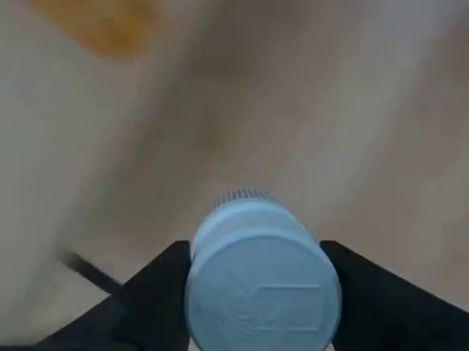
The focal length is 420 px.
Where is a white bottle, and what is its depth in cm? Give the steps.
Position in the image: (253, 291)
Edges: (196, 345), (314, 240)
Size in pixels = √((314 - 196)² + (345 - 240)²) = 158 px
Actual size ≈ 3.2 cm
Distance = focal length · actual size / size in pixels = 420 · 3.2 / 158 = 8.5 cm
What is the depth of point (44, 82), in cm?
33.0
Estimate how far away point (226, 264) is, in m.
0.08
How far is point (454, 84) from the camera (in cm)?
27.4
